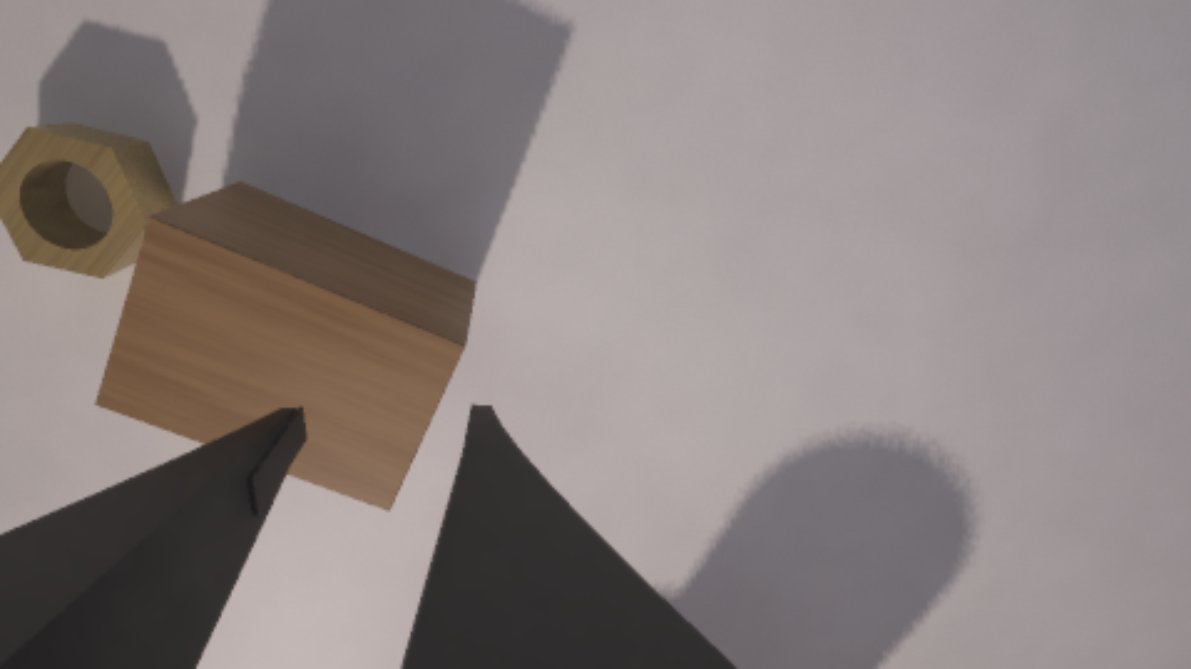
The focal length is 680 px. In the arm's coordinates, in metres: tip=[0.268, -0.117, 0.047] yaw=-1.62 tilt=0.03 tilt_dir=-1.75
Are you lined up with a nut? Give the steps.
Nut: pixel (50, 212)
Going straight down, the gripper lands at: (405, 376)
Error right in the picture: about -0.092 m
Error up in the picture: about 0.030 m
Picture right, in the arm's axes = (cos(yaw), sin(yaw)) = (cos(-1.62), sin(-1.62)) = (-0.049, -0.999)
Picture up, in the arm's axes = (-sin(yaw), cos(yaw)) = (0.999, -0.049)
Move = error right * picture right + error up * picture up = -0.092 * (-0.049, -0.999) + 0.030 * (0.999, -0.049) = (0.034, 0.090) m
Target = tip + move = (0.268, -0.117) + (0.034, 0.090) = (0.302, -0.027) m
Distance to move = sqrt(0.034^2 + 0.090^2) = 0.096 m
Lined up (within 0.02 m)? 0.096 >= 0.02, so no
